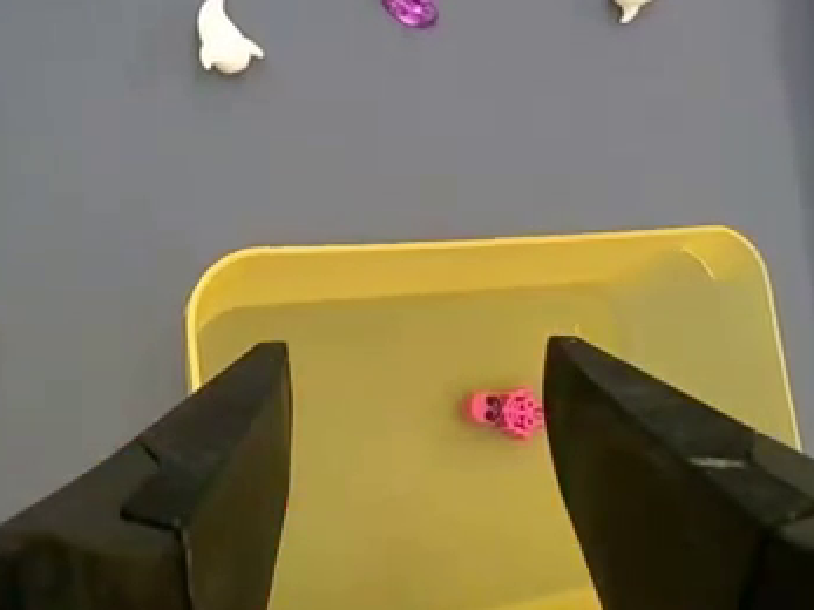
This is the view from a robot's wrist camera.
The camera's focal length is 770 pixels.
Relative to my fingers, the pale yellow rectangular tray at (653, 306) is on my right.
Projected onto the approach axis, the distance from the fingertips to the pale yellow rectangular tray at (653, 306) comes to 6.4 inches.
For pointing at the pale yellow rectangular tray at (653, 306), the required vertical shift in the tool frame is down.
